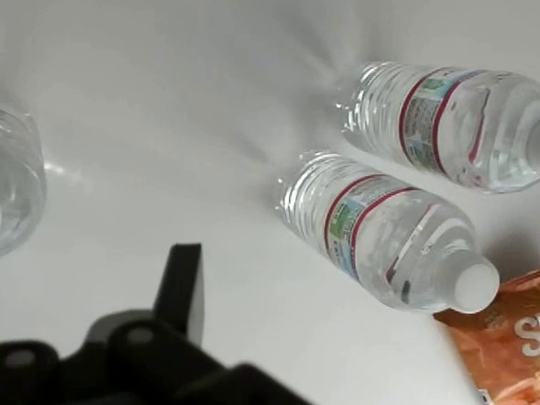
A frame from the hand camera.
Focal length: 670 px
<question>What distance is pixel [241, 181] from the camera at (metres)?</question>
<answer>Approximately 0.476 metres.</answer>
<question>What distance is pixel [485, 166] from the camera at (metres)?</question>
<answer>Approximately 0.346 metres.</answer>
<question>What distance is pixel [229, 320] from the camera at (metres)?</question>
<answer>Approximately 0.501 metres.</answer>
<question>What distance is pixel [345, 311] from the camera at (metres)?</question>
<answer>Approximately 0.535 metres.</answer>
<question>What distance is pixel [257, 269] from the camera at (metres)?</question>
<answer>Approximately 0.498 metres.</answer>
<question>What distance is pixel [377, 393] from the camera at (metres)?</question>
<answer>Approximately 0.568 metres.</answer>
